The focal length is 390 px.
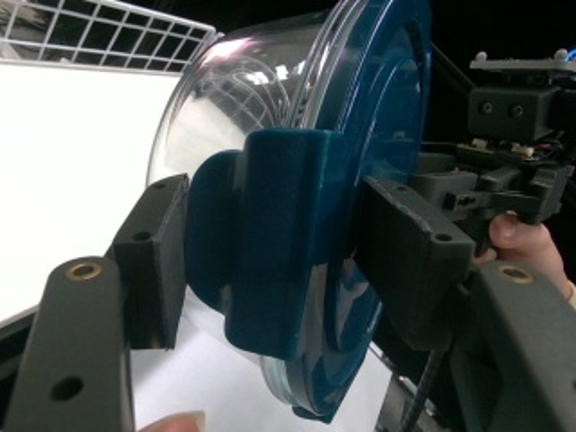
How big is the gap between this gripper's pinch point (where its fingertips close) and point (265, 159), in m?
0.016

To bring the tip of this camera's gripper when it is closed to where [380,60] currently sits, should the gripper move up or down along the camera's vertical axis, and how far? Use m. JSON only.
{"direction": "up", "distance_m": 0.042}

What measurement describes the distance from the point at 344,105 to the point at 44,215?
1.288 ft

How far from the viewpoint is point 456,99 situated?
3.571ft

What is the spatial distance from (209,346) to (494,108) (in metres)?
0.358

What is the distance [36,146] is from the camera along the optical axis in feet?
1.352

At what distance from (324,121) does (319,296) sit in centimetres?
4.9

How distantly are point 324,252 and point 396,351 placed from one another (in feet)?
2.171

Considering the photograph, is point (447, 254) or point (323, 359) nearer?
point (447, 254)

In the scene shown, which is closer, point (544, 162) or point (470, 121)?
point (544, 162)

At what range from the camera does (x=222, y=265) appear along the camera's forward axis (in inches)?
4.54

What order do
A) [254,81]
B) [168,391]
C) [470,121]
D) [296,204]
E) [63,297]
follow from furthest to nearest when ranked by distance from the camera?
[168,391], [470,121], [254,81], [296,204], [63,297]

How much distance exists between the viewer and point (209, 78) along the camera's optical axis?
15.5cm

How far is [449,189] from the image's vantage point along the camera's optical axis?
19.4 centimetres

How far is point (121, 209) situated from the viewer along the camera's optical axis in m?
0.464

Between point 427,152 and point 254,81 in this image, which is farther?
point 427,152

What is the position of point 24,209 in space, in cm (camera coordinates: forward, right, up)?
(37.2, -26.8, 0.6)

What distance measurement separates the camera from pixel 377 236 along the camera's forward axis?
10.7 centimetres

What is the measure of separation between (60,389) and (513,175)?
0.241 metres

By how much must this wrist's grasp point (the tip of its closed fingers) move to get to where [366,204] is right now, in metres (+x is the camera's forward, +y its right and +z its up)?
(0.008, 0.028, -0.001)

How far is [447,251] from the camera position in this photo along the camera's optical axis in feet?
0.269

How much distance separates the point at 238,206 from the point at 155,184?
0.026 meters

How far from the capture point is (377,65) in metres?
0.115

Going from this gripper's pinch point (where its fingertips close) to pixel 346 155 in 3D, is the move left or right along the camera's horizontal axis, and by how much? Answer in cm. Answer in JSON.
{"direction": "right", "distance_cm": 2.1}

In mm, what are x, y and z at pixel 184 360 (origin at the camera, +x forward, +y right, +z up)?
(407, -111, -155)

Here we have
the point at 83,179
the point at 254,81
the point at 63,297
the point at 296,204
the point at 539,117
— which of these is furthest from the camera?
the point at 83,179

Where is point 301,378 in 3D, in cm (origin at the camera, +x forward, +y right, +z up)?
(12.5, 0.4, -5.2)
